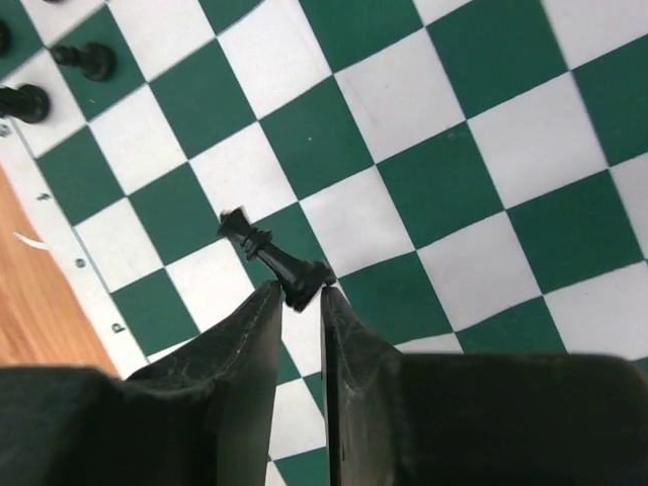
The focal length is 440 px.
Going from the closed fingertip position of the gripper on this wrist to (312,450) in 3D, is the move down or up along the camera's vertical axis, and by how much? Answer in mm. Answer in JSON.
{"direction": "down", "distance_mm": 84}

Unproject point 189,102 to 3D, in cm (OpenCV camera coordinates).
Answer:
(-5.7, -5.9, 18.2)

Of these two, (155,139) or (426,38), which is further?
(155,139)

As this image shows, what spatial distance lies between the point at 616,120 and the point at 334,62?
0.102 meters

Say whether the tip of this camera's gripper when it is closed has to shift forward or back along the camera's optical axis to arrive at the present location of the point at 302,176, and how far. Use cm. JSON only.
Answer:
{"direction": "forward", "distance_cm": 3.0}

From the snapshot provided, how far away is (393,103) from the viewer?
0.165m

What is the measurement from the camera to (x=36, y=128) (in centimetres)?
20.2

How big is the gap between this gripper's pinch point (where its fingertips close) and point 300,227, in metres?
0.043

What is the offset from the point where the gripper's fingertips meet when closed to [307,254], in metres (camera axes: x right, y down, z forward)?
(0.001, -0.012, 0.038)

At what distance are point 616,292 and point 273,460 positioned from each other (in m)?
0.172

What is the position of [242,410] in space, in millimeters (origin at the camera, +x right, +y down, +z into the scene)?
(-14, 28, 73)

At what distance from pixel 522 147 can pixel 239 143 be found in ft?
0.364

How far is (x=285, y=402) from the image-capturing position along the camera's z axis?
208 millimetres

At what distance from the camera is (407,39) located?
15.9cm

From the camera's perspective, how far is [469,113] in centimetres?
16.0

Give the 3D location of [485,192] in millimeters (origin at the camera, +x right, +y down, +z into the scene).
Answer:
(61, -19, 166)

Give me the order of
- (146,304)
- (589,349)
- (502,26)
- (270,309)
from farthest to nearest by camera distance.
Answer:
(146,304)
(589,349)
(502,26)
(270,309)

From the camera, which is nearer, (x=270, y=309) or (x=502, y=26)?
(x=270, y=309)

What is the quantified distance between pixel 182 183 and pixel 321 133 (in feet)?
0.220

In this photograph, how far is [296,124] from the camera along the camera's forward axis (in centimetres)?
17.5

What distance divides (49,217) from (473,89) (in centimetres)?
20.3

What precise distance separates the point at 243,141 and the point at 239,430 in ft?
0.440

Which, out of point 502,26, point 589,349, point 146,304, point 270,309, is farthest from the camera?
point 146,304

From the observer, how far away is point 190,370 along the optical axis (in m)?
0.074

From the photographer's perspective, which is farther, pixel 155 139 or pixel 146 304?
pixel 146 304

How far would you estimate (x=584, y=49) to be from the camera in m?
0.148

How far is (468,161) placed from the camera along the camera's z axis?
0.164 metres
